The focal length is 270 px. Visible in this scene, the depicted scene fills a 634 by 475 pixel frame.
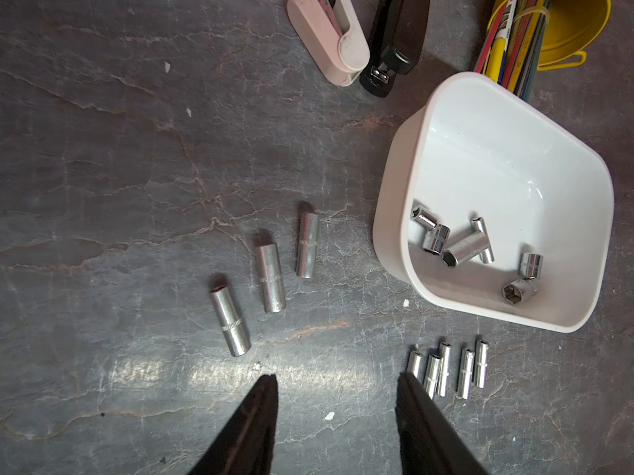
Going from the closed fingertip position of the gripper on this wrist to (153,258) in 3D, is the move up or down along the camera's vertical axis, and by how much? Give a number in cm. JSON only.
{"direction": "up", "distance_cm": 3.6}

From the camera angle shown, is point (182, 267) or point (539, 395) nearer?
point (182, 267)

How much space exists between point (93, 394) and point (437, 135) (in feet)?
1.09

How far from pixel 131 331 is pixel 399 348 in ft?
0.72

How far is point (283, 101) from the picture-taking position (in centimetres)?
21.3

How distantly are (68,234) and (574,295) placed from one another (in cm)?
43.2

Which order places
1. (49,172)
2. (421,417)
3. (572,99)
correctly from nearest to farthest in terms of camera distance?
1. (421,417)
2. (49,172)
3. (572,99)

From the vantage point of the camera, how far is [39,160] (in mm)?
172

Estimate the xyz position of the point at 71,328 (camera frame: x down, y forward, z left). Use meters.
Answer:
(0.053, 0.179, 0.153)

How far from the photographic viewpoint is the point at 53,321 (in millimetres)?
176

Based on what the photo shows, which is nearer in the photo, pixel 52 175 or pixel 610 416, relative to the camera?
pixel 52 175

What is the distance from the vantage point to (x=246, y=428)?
0.07 metres

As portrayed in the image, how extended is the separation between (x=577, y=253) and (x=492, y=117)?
0.17 metres

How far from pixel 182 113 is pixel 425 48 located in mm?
226

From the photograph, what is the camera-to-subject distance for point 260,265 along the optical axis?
0.656ft

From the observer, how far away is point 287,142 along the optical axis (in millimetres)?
215

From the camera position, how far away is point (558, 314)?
0.26 meters

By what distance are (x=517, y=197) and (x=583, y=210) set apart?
6.1 centimetres

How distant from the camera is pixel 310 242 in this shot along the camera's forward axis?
0.21 metres

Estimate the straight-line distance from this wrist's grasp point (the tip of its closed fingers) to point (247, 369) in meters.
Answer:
0.14

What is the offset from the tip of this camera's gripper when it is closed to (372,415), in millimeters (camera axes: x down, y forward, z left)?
(106, 152, -45)

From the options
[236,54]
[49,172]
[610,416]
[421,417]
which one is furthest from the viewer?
[610,416]

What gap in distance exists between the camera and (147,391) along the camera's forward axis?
0.19 meters

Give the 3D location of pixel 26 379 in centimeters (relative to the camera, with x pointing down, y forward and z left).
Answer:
(8.0, 17.4, 17.3)

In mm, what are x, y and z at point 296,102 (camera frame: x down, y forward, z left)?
(-102, 216, 16)

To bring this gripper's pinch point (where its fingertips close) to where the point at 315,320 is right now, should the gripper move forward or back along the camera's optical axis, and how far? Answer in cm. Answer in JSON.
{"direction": "forward", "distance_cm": 13.2}

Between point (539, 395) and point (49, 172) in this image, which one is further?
point (539, 395)
